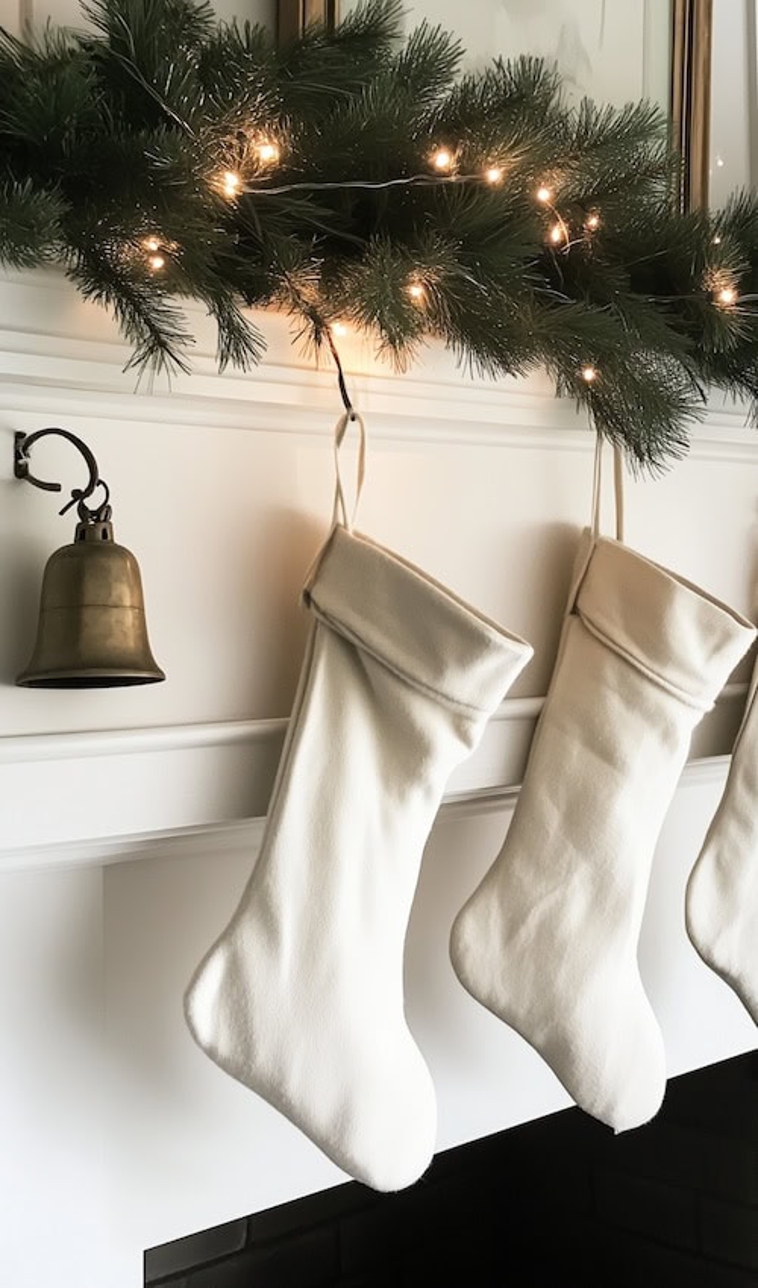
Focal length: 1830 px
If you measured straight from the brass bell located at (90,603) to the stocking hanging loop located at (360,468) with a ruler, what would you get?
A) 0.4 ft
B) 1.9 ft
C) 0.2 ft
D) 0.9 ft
D
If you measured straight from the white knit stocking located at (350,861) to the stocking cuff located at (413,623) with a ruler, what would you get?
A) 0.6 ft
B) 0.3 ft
A
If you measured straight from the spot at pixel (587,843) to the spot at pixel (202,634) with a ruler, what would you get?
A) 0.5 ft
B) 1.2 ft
B
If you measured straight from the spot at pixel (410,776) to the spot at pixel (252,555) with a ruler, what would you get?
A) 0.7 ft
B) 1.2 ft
A
